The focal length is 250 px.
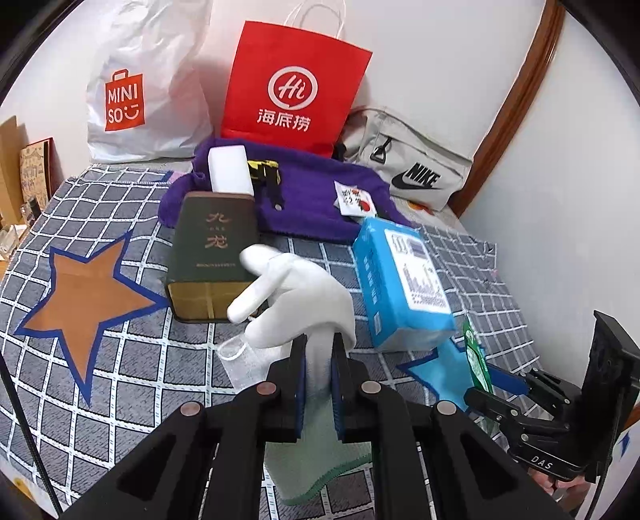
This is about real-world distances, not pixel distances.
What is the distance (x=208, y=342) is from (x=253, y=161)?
0.309m

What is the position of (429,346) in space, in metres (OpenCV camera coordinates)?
(0.130, 0.079, 0.255)

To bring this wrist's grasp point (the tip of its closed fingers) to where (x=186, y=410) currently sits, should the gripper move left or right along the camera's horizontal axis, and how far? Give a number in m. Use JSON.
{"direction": "left", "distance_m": 0.041}

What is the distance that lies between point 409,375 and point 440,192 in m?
0.462

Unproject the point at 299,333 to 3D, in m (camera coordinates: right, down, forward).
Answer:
(-0.007, 0.024, 0.104)

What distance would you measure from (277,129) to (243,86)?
0.109 meters

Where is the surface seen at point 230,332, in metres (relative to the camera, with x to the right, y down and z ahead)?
(-0.077, 0.049, 0.210)

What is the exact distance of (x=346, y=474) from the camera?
6.18 inches

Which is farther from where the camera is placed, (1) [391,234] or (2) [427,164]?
(2) [427,164]

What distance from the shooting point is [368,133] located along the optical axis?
0.433 m

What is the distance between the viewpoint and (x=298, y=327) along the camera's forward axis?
0.342 ft

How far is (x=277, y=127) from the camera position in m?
0.388

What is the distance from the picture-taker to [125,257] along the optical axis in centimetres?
20.8

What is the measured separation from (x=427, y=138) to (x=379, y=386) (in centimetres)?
54.4

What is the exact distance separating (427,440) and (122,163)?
525mm

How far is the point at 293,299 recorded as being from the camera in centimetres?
10.9

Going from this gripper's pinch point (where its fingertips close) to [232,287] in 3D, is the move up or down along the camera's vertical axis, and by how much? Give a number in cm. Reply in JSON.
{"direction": "up", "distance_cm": 2.7}

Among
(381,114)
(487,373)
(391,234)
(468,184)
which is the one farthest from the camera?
(468,184)

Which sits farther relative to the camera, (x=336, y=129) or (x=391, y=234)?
(x=336, y=129)

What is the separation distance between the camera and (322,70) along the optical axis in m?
0.307

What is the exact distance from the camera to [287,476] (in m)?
0.083

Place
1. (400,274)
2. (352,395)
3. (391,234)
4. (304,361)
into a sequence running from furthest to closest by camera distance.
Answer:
(391,234) → (400,274) → (304,361) → (352,395)

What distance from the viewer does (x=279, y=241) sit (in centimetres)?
30.2

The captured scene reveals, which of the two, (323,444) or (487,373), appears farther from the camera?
(487,373)

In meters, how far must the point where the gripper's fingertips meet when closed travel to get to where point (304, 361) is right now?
0.035

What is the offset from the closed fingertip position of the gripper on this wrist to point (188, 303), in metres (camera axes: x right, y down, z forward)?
(-0.103, -0.014, 0.049)

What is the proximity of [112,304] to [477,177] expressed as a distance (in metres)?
0.912
